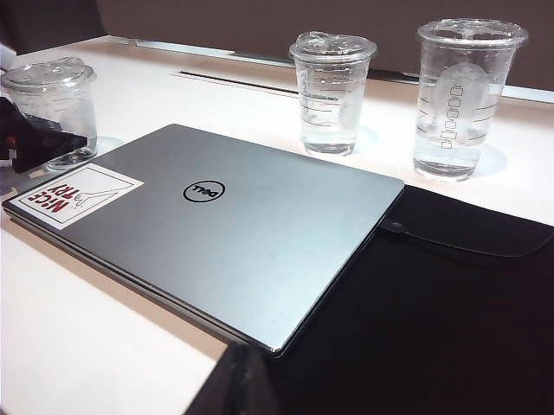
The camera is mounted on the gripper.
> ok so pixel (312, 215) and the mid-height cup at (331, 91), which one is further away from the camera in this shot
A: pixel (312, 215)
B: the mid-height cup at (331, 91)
B: the mid-height cup at (331, 91)
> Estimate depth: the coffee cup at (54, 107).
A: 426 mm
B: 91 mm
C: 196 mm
A: 426 mm
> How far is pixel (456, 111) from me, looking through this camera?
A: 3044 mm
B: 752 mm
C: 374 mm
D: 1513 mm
C: 374 mm
